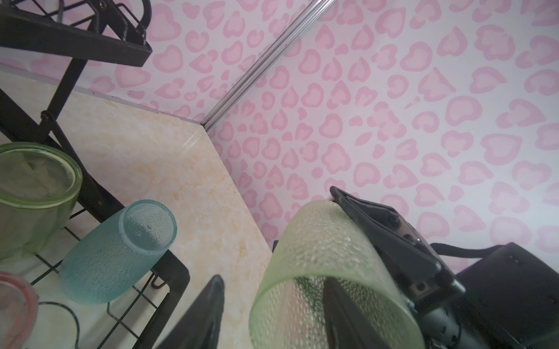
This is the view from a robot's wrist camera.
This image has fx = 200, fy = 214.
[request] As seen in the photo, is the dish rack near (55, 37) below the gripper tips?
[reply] no
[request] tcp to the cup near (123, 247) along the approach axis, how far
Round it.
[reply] 7 cm
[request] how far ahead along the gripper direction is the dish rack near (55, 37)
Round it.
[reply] 7 cm
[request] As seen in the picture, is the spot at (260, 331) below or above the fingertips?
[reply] below
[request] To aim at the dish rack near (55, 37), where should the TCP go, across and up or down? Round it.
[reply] left by 12 cm / up by 10 cm
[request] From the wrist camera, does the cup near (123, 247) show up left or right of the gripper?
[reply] left
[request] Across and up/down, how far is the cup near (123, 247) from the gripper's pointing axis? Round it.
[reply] left by 14 cm / down by 5 cm
